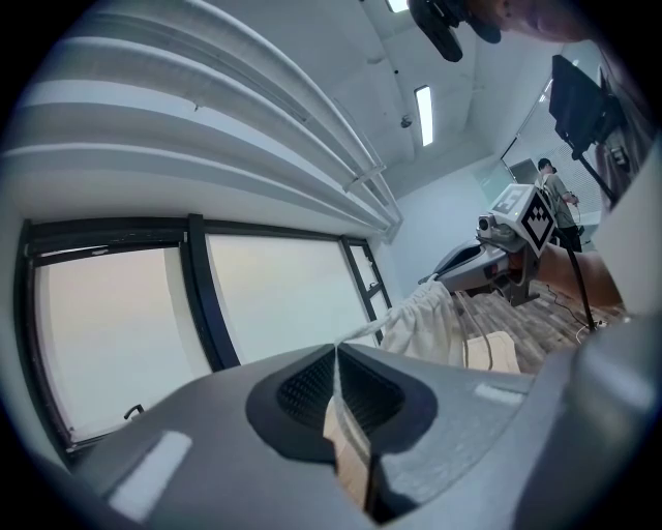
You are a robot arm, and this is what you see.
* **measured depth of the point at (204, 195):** 53.3 cm
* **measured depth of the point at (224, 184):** 55.5 cm
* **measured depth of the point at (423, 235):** 284.8 cm
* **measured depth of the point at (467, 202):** 233.2 cm
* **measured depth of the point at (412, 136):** 214.5 cm
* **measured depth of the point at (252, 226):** 94.8 cm
